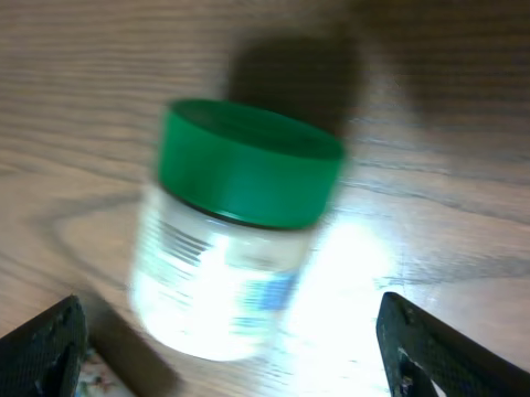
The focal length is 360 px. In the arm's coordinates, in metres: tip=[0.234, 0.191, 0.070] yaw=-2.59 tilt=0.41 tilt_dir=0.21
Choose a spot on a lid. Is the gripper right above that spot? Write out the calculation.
Lid: pixel (248, 164)
Where the gripper would land: (243, 299)
Gap right in the image ≈ 0.000 m
Gap up in the image ≈ 0.041 m
Image right, in the arm's axes = (cos(yaw), sin(yaw)) = (cos(-2.59), sin(-2.59)) = (-0.852, -0.524)
Image up, in the arm's axes = (-sin(yaw), cos(yaw)) = (0.524, -0.852)
Move = gap right · image right + gap up · image up = 0.000 · (-0.852, -0.524) + 0.041 · (0.524, -0.852) = (0.021, -0.035) m
Target = tip + move = (0.234, 0.191) + (0.021, -0.035) = (0.255, 0.156) m
Length of the move = √(0.021² + (-0.035)²) = 0.041 m
Lined up (within 0.02 m)? 0.041 ≥ 0.02, so no
